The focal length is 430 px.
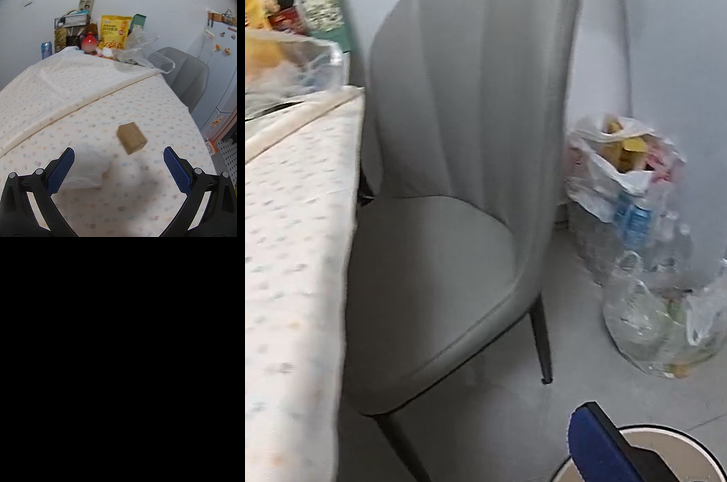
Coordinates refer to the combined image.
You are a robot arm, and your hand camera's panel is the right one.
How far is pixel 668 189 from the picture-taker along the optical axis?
101.9 cm

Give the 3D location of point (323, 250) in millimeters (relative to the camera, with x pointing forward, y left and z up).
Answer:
(292, 117, -6)

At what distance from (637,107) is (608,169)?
13.21 inches

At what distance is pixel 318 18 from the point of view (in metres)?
0.822

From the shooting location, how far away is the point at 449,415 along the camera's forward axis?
956 millimetres

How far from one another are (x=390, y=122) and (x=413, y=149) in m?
0.074

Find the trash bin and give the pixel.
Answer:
(705,460)

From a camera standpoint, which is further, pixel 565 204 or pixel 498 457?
pixel 565 204

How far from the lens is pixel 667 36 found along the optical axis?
88.5 centimetres

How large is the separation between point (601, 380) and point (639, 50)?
861 mm

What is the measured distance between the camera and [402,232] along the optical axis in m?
0.792

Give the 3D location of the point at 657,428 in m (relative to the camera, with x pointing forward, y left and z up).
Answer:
(0.458, -0.222, -0.219)

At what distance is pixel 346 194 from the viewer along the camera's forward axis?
13.99 inches

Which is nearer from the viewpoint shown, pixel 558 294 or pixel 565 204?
pixel 558 294

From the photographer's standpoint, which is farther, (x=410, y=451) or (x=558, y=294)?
(x=558, y=294)

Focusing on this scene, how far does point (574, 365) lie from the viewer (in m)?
1.023

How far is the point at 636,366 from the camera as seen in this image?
99.6 centimetres

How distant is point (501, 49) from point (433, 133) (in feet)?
0.803
